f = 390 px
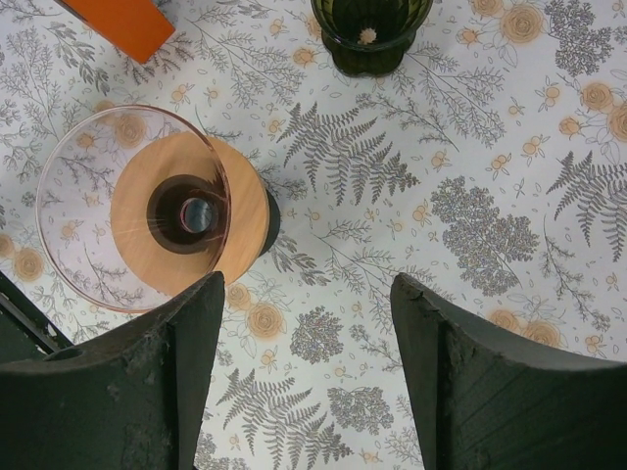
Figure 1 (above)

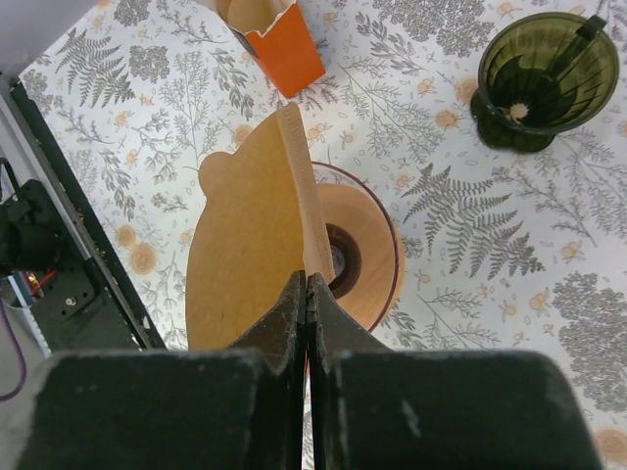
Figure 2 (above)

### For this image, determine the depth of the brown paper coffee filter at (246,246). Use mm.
155

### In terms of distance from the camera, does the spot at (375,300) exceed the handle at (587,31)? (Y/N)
N

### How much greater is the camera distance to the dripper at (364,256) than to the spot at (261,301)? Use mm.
129

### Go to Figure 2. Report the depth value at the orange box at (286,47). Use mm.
374

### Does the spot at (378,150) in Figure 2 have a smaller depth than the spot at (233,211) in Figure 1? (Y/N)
N

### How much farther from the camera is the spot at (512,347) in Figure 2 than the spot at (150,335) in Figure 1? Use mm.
294

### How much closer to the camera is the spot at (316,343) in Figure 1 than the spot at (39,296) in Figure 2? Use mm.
104

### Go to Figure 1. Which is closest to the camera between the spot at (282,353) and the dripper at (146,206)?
dripper at (146,206)

